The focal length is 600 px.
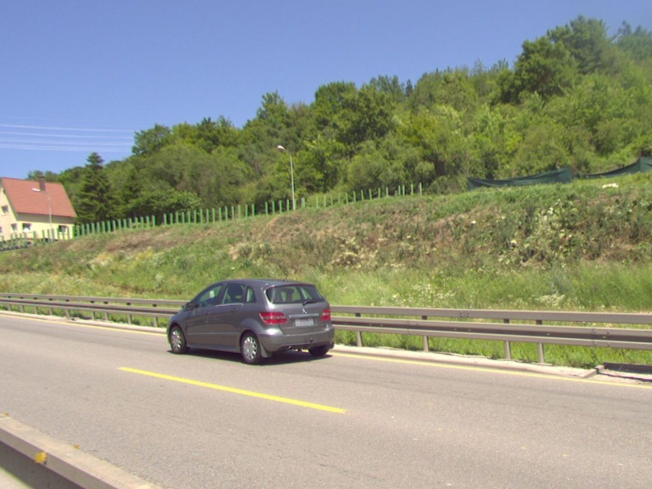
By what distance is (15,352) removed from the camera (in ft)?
49.7

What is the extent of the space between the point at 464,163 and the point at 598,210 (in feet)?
99.3

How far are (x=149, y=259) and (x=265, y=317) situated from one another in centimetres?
3452

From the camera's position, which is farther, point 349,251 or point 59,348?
point 349,251

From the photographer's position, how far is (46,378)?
34.7ft

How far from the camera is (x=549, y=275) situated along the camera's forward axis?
911 inches

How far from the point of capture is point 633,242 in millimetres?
22521

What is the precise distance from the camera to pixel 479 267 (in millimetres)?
25641

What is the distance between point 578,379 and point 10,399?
7932 mm

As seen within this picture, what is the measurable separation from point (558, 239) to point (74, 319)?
67.8ft

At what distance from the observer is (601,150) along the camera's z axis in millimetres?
50773

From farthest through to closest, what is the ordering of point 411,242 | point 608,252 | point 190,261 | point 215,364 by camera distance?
point 190,261, point 411,242, point 608,252, point 215,364

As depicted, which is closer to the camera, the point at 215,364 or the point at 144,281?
the point at 215,364

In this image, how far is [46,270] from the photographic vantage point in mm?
53251

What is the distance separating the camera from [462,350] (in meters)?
12.4

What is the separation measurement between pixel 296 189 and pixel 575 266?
130 ft

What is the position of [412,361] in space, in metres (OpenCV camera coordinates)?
(1.64, 2.15, 11.12)

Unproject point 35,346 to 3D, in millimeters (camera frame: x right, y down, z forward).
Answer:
(-7344, 2576, 16557)

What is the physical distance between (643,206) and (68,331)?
73.4 feet

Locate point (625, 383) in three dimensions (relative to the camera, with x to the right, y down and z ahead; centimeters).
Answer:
(452, 203, 845)

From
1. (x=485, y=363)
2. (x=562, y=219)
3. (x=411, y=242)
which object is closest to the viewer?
(x=485, y=363)

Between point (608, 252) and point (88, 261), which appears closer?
point (608, 252)

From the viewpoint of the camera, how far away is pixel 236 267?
123 ft
